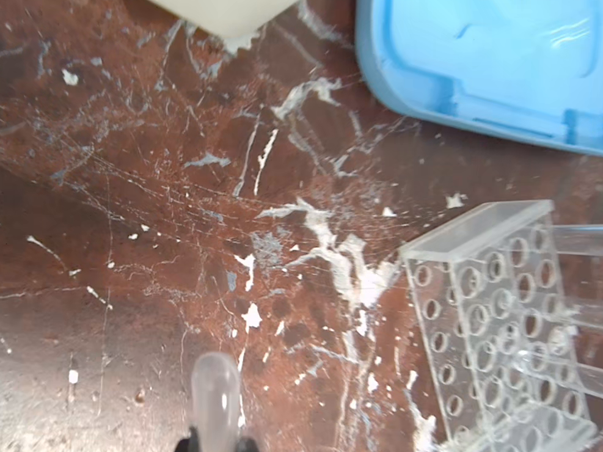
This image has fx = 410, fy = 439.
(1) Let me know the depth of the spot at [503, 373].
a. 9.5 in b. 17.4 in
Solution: a
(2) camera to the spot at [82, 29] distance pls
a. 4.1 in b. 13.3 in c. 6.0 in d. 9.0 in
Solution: c
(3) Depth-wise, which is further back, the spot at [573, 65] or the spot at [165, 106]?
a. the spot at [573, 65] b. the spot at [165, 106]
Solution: a
